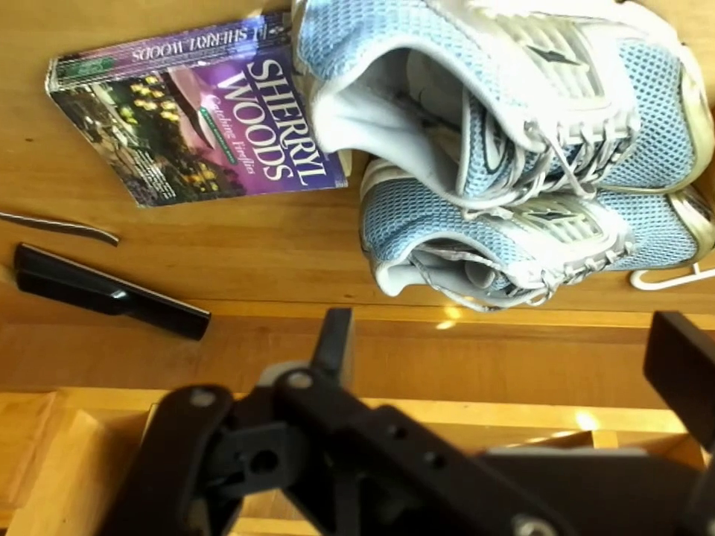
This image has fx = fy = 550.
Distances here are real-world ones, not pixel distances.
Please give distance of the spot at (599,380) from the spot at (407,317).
8.6 inches
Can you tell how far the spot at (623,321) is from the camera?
22.1 inches
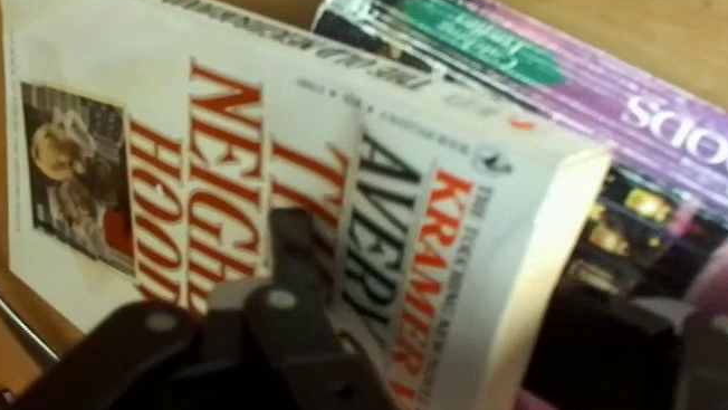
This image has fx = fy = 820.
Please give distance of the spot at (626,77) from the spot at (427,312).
2.5 inches
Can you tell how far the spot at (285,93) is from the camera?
6.1 inches
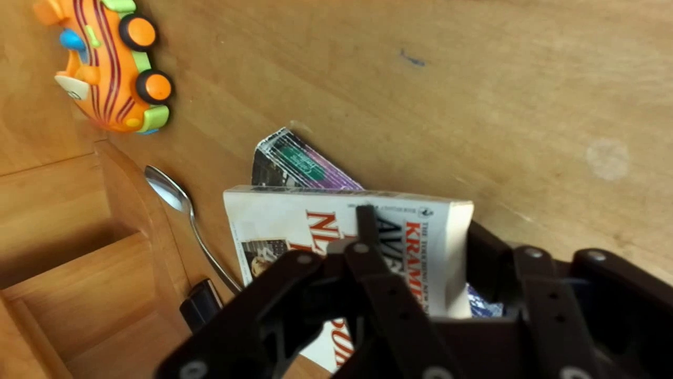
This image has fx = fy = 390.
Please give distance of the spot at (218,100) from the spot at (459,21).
7.9 inches
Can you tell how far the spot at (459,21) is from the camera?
6.6 inches
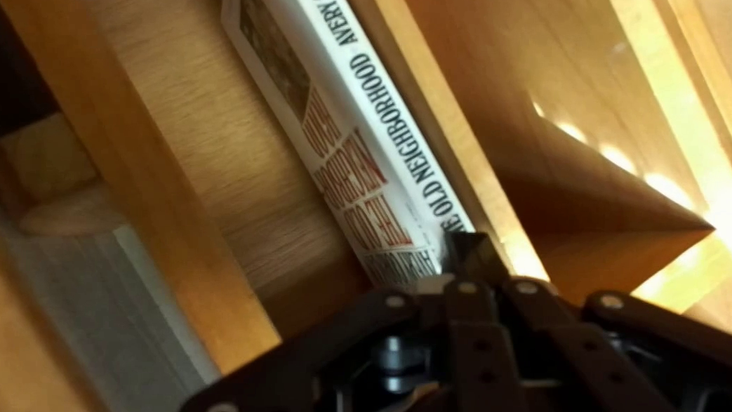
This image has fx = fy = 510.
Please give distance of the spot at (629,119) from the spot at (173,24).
9.1 inches
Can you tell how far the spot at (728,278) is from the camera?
8.0 inches
